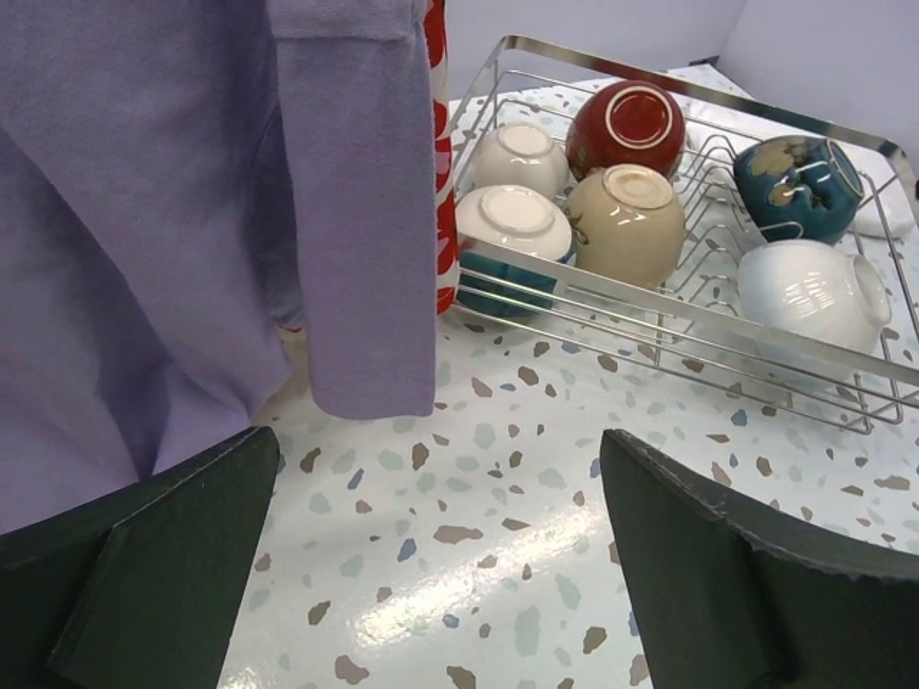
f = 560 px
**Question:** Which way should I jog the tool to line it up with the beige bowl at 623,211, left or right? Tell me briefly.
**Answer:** Easy: right.

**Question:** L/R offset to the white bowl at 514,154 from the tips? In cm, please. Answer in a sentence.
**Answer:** My estimate is 5.3 cm to the right.

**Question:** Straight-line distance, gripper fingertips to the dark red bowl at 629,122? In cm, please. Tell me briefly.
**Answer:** Close to 44.6 cm.

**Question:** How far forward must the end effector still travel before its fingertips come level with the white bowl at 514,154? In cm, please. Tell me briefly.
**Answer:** Roughly 39.3 cm.

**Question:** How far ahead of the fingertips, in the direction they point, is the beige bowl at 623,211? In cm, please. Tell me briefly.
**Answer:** 29.7 cm or so.

